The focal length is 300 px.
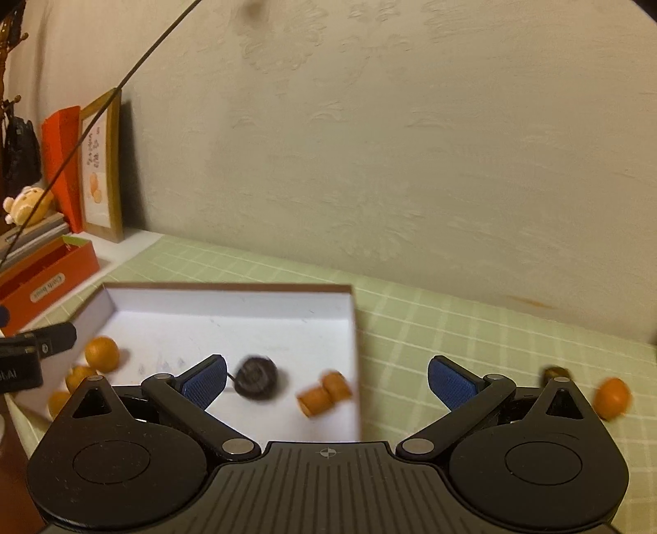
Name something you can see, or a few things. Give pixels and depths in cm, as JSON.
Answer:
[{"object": "green checked cloth", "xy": [452, 329], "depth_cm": 32.3}, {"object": "white tray", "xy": [230, 298], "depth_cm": 33.3}]

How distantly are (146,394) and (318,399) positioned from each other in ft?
0.560

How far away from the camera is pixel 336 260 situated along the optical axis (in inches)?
18.07

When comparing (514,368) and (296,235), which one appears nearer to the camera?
(514,368)

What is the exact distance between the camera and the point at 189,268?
443 millimetres

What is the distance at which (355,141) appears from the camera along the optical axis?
0.360 m

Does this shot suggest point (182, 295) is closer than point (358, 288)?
Yes

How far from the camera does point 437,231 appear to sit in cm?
37.2

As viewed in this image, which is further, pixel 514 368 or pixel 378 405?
pixel 514 368

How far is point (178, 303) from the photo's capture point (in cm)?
34.0

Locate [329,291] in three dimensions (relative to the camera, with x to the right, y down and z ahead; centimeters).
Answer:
(0.2, 0.8, 32.2)

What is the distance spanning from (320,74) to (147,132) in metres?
0.404

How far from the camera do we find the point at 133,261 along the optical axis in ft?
1.553

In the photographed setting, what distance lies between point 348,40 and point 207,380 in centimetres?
39.3

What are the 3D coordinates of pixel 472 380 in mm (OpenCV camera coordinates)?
(50, 33, 95)

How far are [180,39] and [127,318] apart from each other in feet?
1.578

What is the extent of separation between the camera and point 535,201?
29.5 cm

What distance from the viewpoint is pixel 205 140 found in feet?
1.488
